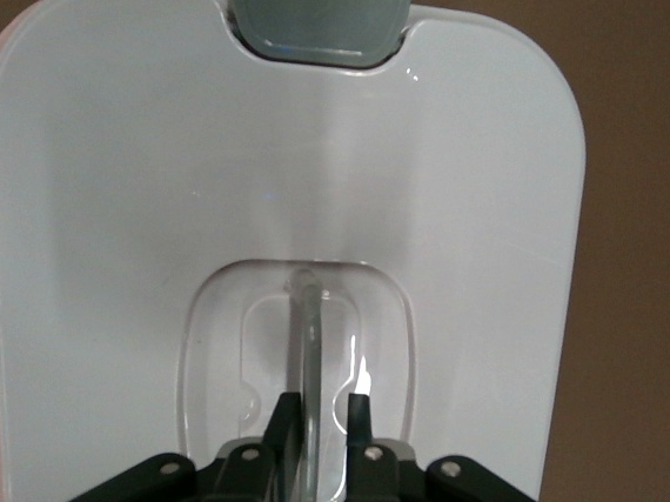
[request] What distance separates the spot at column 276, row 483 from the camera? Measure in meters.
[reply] 0.120m.
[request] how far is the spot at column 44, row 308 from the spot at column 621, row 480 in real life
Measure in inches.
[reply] 17.4in.
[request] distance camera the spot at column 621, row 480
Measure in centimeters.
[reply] 37.2cm.
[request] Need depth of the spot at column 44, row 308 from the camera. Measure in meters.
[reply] 0.175m.
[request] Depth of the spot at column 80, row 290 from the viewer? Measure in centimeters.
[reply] 17.5cm.
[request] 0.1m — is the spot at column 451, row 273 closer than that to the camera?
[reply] No.
